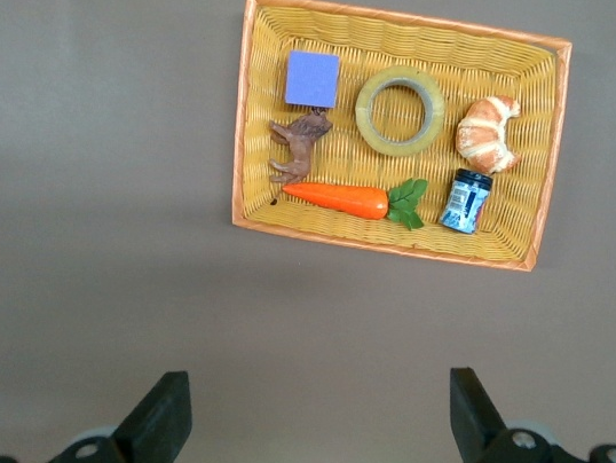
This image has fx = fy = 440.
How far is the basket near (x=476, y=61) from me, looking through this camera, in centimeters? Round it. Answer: 57 centimeters
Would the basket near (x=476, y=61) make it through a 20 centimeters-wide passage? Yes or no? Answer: no
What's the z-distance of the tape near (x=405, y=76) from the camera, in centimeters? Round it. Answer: 54 centimeters
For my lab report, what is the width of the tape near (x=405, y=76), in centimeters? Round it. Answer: 11 centimeters
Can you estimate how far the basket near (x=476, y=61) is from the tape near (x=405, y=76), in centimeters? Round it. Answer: 10 centimeters
